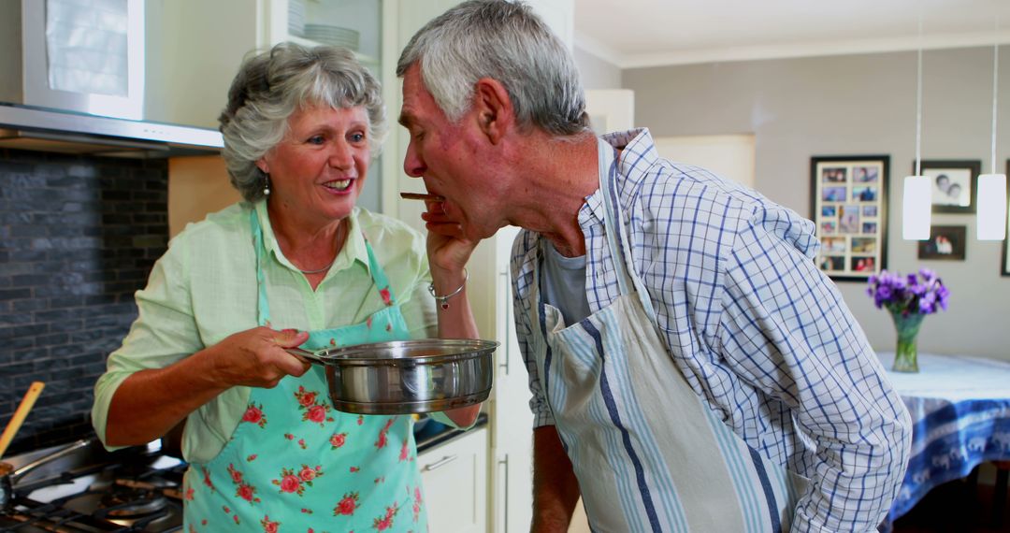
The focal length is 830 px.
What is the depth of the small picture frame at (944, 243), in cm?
572.3
